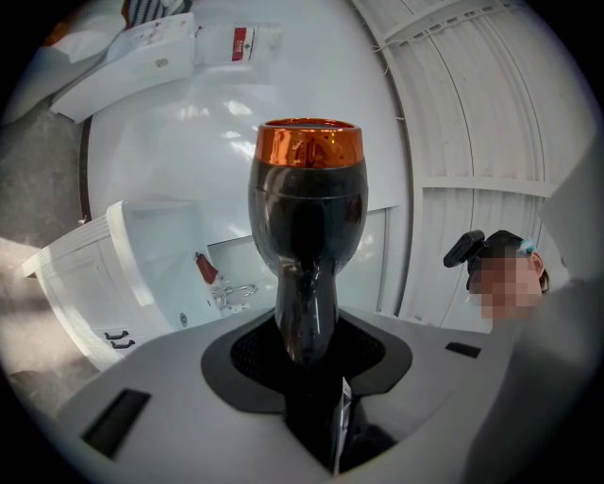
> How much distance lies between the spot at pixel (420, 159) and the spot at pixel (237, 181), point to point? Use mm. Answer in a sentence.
Between the spot at pixel (420, 159) and the spot at pixel (237, 181), the distance is 1915 millimetres.
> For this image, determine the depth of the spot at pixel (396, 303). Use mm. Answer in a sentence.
The spot at pixel (396, 303) is at a depth of 2006 millimetres.
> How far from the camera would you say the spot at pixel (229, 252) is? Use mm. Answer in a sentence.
In this image, the depth of the spot at pixel (229, 252) is roughly 945 millimetres.
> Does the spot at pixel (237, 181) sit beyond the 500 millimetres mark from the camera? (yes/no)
Yes
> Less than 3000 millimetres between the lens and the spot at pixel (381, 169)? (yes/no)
Yes
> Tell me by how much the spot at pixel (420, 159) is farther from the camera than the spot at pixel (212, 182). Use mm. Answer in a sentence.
The spot at pixel (420, 159) is more remote from the camera than the spot at pixel (212, 182) by 583 millimetres.
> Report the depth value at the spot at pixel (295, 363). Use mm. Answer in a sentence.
The estimated depth of the spot at pixel (295, 363) from the camera is 68 millimetres.
